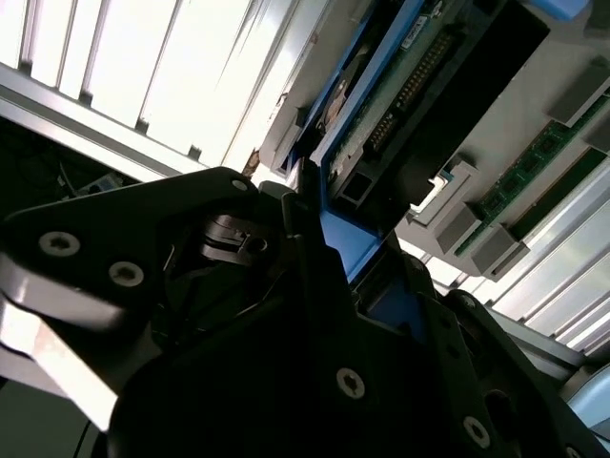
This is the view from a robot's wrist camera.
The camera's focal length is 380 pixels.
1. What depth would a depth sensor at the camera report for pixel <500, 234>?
11.0 inches
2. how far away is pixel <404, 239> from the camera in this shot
11.5 inches
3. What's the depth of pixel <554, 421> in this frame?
3.4 inches
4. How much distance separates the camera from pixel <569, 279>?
12.6 inches
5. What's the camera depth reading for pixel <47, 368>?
2.7 inches
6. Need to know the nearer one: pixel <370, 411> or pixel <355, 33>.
pixel <370, 411>
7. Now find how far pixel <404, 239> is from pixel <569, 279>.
6.2 inches
